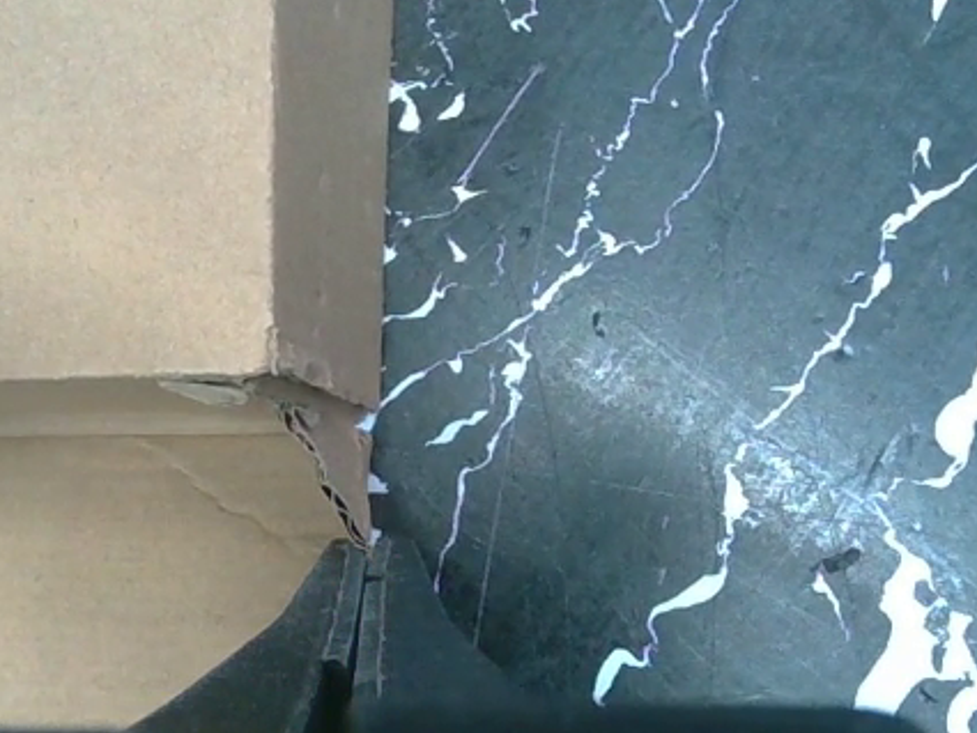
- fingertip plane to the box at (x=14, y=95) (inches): 1.5
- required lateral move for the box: left
